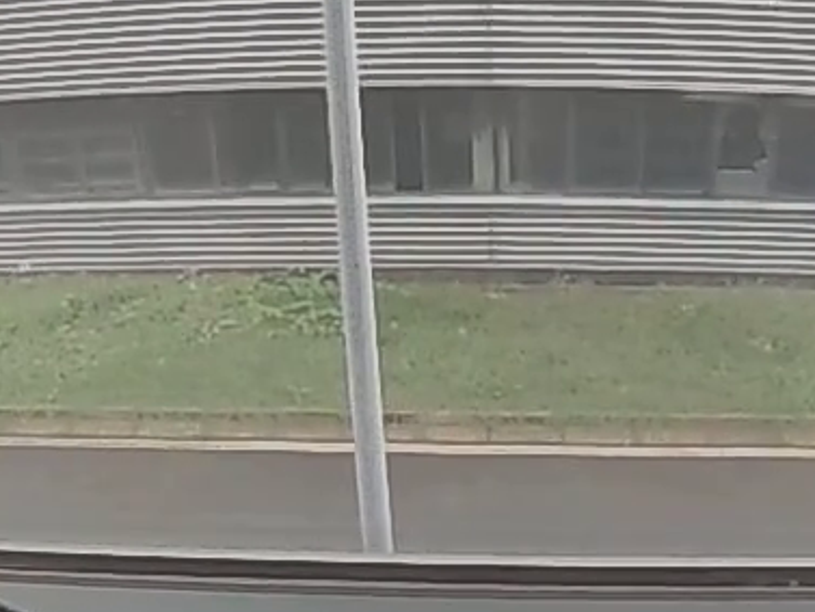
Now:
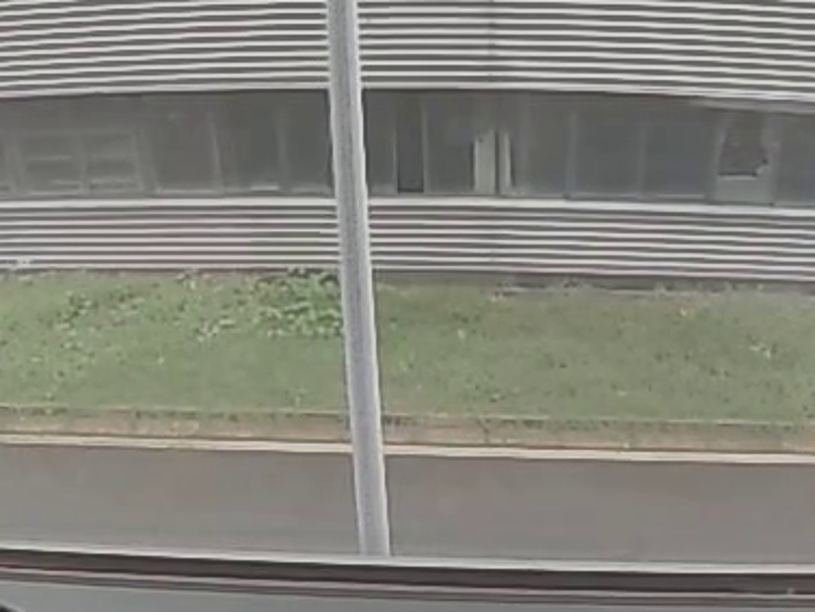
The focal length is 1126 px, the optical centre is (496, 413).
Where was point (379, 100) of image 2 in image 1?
[377, 99]
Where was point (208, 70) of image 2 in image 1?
[207, 71]
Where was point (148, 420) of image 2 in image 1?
[150, 421]
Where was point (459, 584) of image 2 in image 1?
[463, 581]
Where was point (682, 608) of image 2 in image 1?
[685, 603]
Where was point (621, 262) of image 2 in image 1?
[621, 258]
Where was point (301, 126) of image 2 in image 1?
[300, 126]
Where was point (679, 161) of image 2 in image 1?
[678, 156]
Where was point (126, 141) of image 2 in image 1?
[125, 143]
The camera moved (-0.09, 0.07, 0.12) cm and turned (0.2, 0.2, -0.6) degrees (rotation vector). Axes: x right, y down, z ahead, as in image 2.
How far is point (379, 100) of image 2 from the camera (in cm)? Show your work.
Match in image 1: (377, 99)
Lens distortion: small
Corrected for the turn = (377, 99) rotated by (-0.2, -0.2, 0.6) degrees = (376, 102)
Parallax in x = 376 - 379 = -3 px, too small to triangulate
Depth ~ 70.0 cm
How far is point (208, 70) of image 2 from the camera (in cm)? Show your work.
Match in image 1: (207, 71)
Lens distortion: too large to triangulate
Depth ~ 69.0 cm
